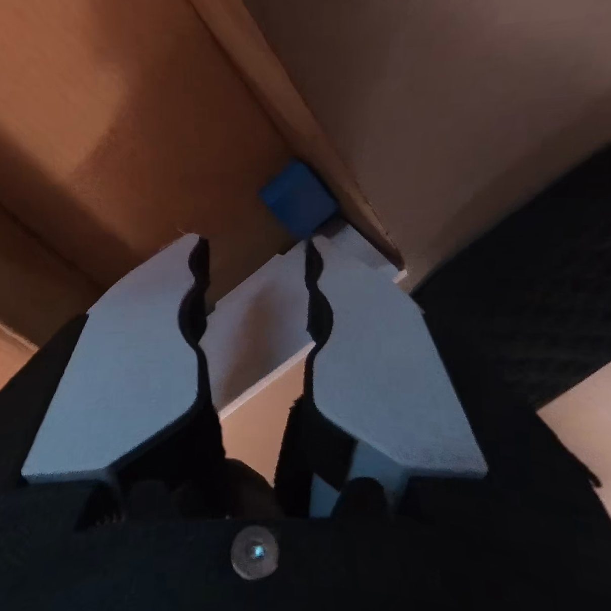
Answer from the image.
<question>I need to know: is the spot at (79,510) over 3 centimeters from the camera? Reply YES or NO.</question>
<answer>YES</answer>
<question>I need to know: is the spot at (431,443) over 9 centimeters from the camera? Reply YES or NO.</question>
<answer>NO</answer>
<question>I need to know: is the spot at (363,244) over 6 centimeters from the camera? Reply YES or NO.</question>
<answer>YES</answer>
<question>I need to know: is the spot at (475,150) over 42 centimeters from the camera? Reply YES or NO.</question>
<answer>NO</answer>
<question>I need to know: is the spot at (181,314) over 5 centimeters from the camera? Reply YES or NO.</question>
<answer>YES</answer>
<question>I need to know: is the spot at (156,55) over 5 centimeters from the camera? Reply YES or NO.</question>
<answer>YES</answer>
